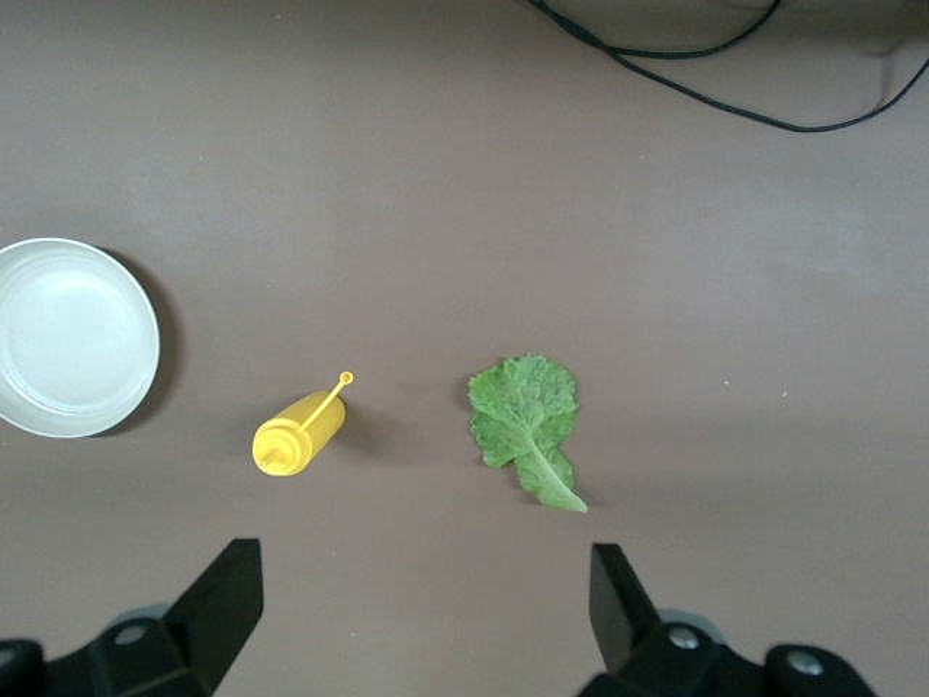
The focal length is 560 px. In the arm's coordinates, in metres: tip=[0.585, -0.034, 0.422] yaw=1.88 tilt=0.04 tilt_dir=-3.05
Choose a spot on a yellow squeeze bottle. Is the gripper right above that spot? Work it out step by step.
Yellow squeeze bottle: at (285, 443)
Going straight down, the gripper lands at: (451, 375)
Offset right in the image ≈ -0.128 m
Offset up in the image ≈ -0.032 m
Image right, in the arm's axes = (cos(yaw), sin(yaw)) = (cos(1.88), sin(1.88)) = (-0.304, 0.953)
Image up, in the arm's axes = (-sin(yaw), cos(yaw)) = (-0.953, -0.304)
Move = offset right × image right + offset up × image up = -0.128 × (-0.304, 0.953) + (-0.032) × (-0.953, -0.304) = (0.069, -0.112) m
Target = tip + move = (0.585, -0.034) + (0.069, -0.112) = (0.654, -0.146) m
Length of the move = √(0.069² + (-0.112)²) = 0.132 m
Lined up (within 0.02 m)? 0.132 ≥ 0.02, so no
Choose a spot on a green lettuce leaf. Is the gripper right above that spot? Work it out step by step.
Green lettuce leaf: at (524, 405)
Going straight down, the gripper lands at: (451, 375)
Offset right in the image ≈ 0.074 m
Offset up in the image ≈ -0.028 m
Image right, in the arm's axes = (cos(yaw), sin(yaw)) = (cos(1.88), sin(1.88)) = (-0.304, 0.953)
Image up, in the arm's axes = (-sin(yaw), cos(yaw)) = (-0.953, -0.304)
Move = offset right × image right + offset up × image up = 0.074 × (-0.304, 0.953) + (-0.028) × (-0.953, -0.304) = (0.004, 0.079) m
Target = tip + move = (0.585, -0.034) + (0.004, 0.079) = (0.589, 0.045) m
Length of the move = √(0.004² + 0.079²) = 0.079 m
Lined up (within 0.02 m)? 0.079 ≥ 0.02, so no
